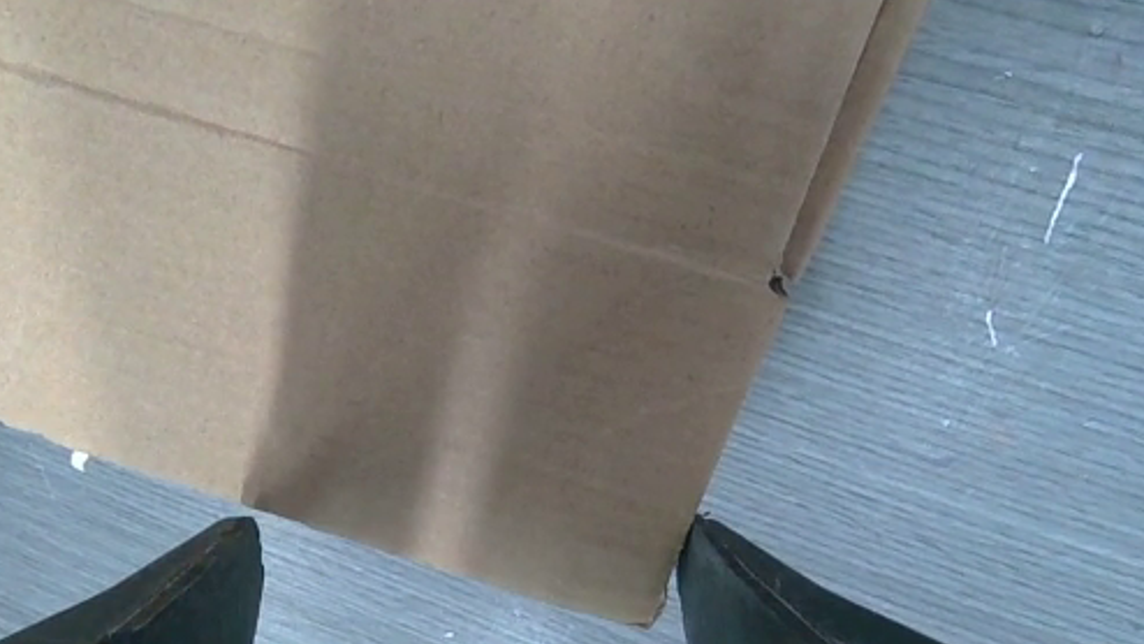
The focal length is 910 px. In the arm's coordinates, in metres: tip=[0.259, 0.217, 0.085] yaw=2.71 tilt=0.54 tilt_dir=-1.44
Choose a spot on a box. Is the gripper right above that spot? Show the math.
Box: pixel (350, 195)
Going straight down, the gripper lands at: (460, 529)
Gap right in the picture: about -0.012 m
Gap up in the picture: about 0.055 m
Picture right, in the arm's axes = (cos(yaw), sin(yaw)) = (cos(2.71), sin(2.71)) = (-0.908, 0.418)
Picture up, in the arm's axes = (-sin(yaw), cos(yaw)) = (-0.418, -0.908)
Move = gap right * picture right + gap up * picture up = -0.012 * (-0.908, 0.418) + 0.055 * (-0.418, -0.908) = (-0.012, -0.055) m
Goal = tip + move = (0.259, 0.217) + (-0.012, -0.055) = (0.247, 0.162) m
Length of the move = sqrt((-0.012)^2 + (-0.055)^2) = 0.056 m
Lined up (within 0.02 m)? 0.056 >= 0.02, so no
